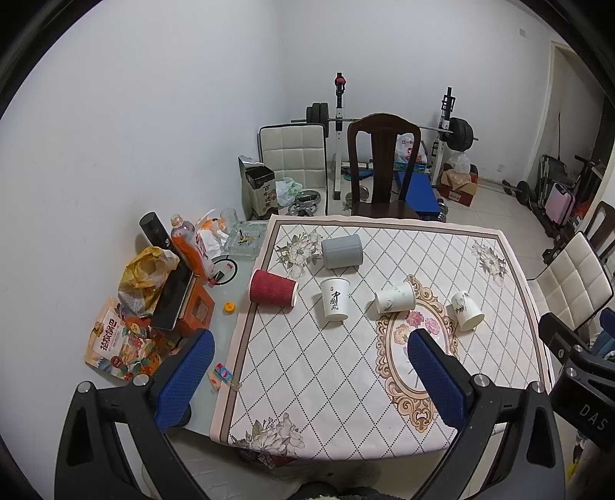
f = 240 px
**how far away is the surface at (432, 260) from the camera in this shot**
66.1 centimetres

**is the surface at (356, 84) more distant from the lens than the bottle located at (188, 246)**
yes

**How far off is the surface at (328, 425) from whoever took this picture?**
40.3 centimetres

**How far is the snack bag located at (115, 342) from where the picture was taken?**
37.7 centimetres

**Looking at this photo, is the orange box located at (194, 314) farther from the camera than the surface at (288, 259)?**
no

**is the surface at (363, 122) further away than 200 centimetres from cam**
no

